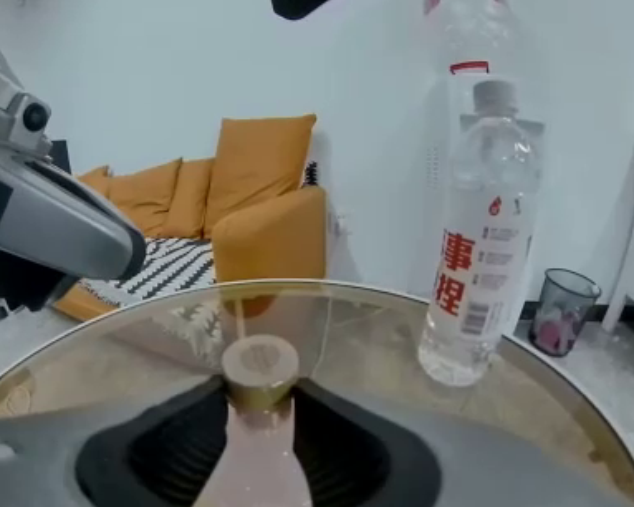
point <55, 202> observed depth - 7 cm
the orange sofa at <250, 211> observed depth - 51 cm
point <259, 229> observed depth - 45 cm
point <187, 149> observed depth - 109 cm
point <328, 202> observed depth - 106 cm
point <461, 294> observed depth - 18 cm
